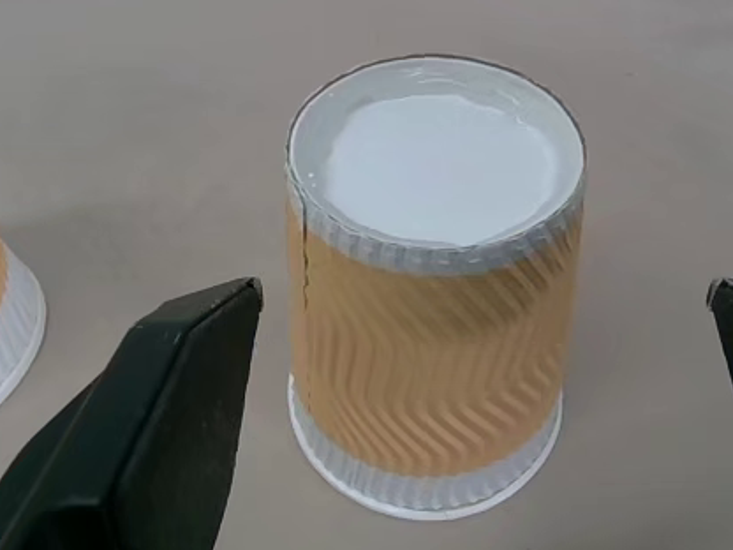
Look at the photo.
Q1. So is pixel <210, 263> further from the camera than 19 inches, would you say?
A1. No.

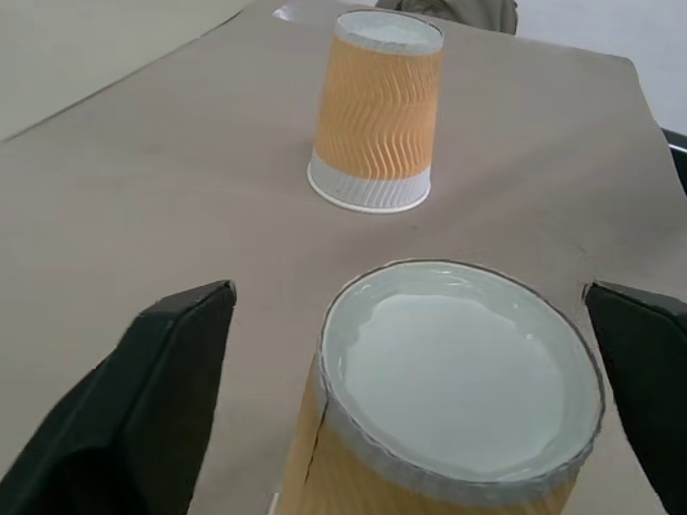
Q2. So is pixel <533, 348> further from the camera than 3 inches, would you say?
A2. Yes.

